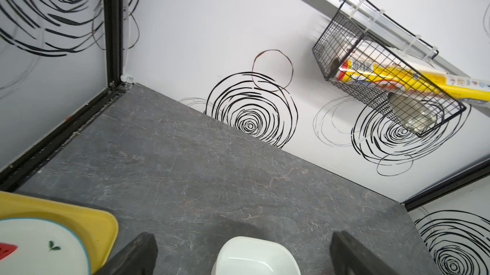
fingertip plane to the box seen at (255, 269) = 16 cm.
end effector tip to the watermelon plate seen at (33, 251) distance = 35 cm.
the box seen at (255, 269) side relative to gripper (left/right) = Right.
